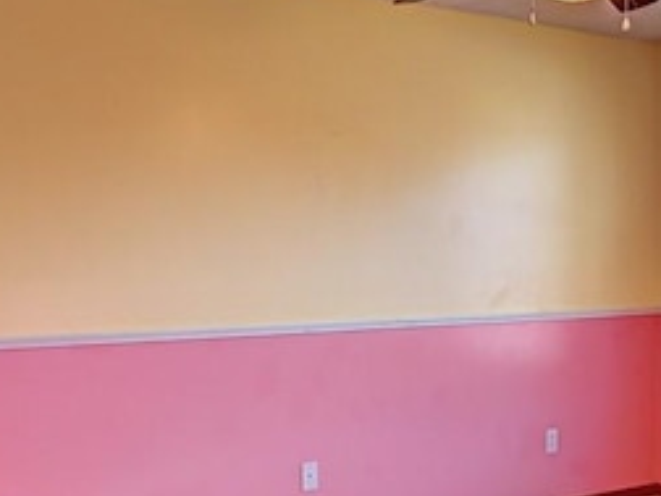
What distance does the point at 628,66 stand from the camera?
482cm

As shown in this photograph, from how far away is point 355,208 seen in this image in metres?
4.04

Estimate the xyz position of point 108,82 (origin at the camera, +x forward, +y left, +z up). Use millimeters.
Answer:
(3554, 774, 569)

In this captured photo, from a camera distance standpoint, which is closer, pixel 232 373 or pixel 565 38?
pixel 232 373

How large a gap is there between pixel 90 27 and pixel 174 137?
18.2 inches

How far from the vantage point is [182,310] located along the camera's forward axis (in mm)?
3680

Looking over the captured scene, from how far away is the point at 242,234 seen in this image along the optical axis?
3.80m

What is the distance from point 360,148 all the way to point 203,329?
3.31 feet

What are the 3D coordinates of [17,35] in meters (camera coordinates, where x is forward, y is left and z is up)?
(3.41, 1.04, 0.70)

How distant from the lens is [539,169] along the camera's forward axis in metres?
4.54

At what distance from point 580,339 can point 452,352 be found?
78 cm

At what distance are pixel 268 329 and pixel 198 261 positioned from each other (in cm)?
39

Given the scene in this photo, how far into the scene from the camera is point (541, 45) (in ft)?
14.9

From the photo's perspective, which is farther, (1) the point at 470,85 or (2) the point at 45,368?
(1) the point at 470,85

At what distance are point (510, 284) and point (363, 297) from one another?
80cm

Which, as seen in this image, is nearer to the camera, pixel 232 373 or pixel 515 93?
pixel 232 373

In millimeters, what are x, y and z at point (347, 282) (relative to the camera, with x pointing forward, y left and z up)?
(4025, -76, -149)

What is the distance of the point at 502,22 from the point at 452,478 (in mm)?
2072

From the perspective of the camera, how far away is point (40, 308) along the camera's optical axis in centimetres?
342

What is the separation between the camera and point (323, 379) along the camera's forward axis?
3958 mm

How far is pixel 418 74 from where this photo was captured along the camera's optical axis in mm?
4205
